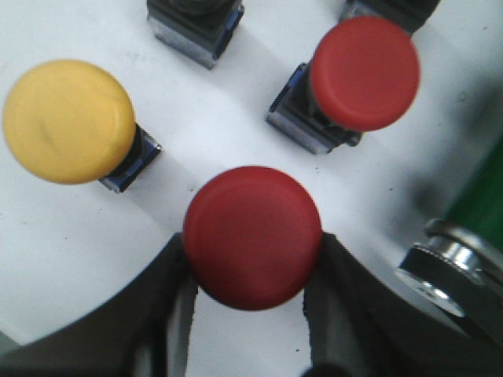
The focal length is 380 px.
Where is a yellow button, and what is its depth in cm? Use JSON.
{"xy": [69, 121], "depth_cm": 11.7}
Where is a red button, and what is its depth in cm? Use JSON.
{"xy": [251, 228], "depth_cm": 11.0}
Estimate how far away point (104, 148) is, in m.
0.119
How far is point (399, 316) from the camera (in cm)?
7.5
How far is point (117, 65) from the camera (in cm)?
19.2
